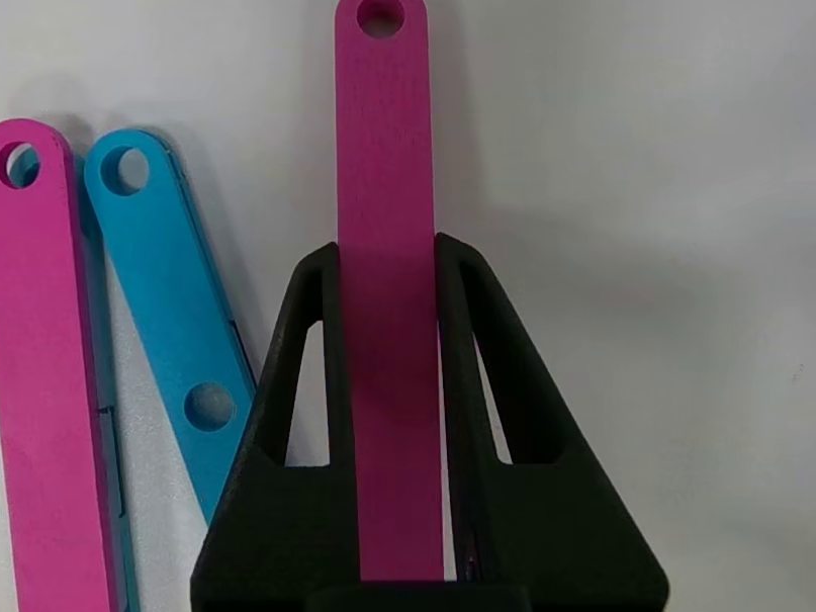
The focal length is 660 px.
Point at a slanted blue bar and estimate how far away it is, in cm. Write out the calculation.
Location: (158, 264)
Endpoints: (138, 335), (227, 304)
Apparent size = sqrt((227 - 138)**2 + (335 - 304)**2) = 94 px
True size ~ 1.9 cm
Depth = focal length * true size / apparent size = 660 * 1.9 / 94 = 13.3 cm
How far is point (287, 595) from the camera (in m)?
0.070
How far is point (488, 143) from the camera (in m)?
0.133
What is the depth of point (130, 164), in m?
0.140
